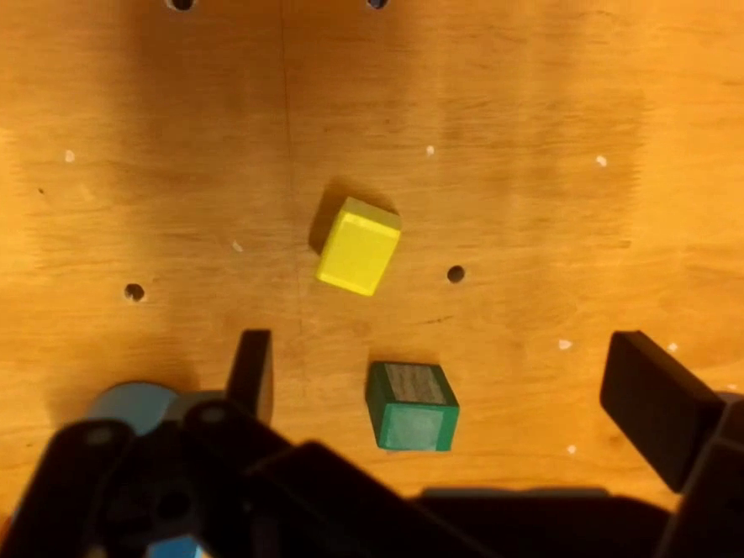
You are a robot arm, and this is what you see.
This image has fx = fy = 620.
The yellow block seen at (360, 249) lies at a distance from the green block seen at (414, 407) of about 77 millimeters.
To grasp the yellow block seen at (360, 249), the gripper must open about 29 millimeters.
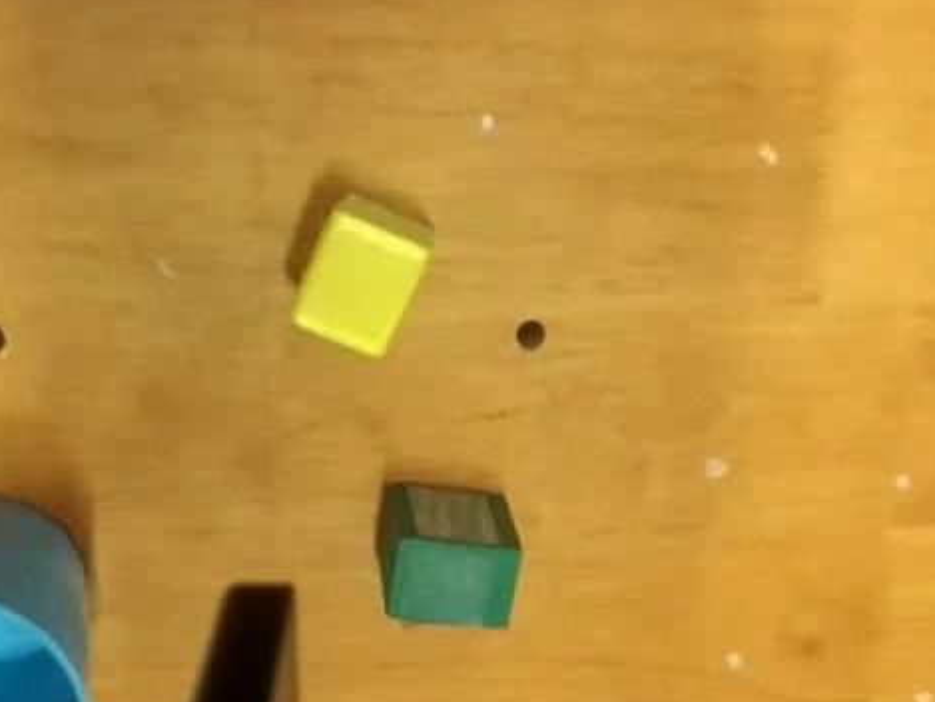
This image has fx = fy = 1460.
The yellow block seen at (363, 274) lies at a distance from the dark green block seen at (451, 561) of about 86 millimeters.
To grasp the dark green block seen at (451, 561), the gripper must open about 40 millimeters.
